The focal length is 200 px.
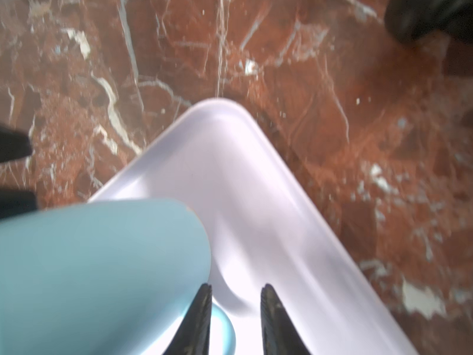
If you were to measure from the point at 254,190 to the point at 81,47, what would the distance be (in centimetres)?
22.7

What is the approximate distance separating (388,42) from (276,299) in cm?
15.6

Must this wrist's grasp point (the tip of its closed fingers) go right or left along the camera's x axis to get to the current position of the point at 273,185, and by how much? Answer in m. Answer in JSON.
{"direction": "right", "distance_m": 0.027}

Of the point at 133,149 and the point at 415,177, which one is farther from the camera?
the point at 133,149

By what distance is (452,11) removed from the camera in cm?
10.3

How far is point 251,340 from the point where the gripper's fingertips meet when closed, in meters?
0.063

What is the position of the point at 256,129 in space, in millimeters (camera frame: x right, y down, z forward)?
(13, -29, 132)

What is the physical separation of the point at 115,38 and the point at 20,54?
0.464ft

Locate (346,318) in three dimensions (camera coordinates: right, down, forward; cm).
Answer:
(6.5, 7.8, 11.8)

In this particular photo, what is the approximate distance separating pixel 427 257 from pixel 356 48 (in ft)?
0.412

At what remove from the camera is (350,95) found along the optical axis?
0.131 m

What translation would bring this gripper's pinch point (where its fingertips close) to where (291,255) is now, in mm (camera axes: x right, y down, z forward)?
(38, -4, 35)

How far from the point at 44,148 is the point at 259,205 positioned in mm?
233

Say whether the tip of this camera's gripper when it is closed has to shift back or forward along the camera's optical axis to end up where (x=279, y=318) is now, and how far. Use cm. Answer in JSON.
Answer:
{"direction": "back", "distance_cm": 2.4}

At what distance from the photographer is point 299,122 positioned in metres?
0.138

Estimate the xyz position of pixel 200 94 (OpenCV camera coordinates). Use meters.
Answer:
(-0.029, -0.062, 0.161)

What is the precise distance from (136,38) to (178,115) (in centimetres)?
8.8

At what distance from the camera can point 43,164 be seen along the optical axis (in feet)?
0.671

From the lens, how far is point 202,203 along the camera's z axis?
149 millimetres

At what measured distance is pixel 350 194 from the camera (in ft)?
0.413

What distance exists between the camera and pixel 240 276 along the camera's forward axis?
0.137 m

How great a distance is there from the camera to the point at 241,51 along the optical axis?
155 millimetres

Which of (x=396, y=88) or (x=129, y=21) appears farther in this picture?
(x=129, y=21)

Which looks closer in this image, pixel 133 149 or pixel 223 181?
pixel 223 181

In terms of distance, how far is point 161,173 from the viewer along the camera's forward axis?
0.526 feet
